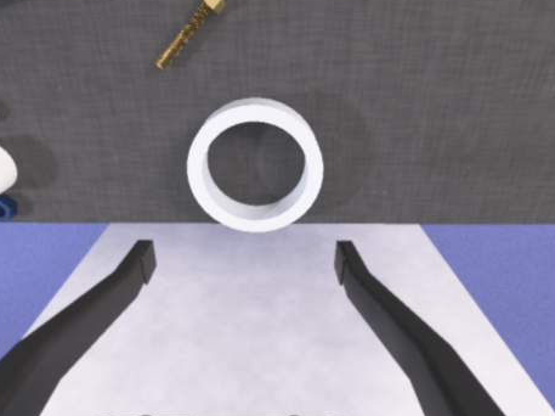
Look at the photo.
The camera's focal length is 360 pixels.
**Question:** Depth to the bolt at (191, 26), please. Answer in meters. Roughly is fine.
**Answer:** 0.22 m

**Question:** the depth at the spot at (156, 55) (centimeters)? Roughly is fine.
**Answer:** 24 cm

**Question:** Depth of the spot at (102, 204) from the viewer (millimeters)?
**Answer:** 288 mm

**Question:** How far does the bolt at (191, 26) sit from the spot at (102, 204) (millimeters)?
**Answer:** 158 mm

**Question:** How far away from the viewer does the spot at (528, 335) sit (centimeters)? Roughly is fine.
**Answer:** 134 cm

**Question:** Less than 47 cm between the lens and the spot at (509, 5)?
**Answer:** Yes

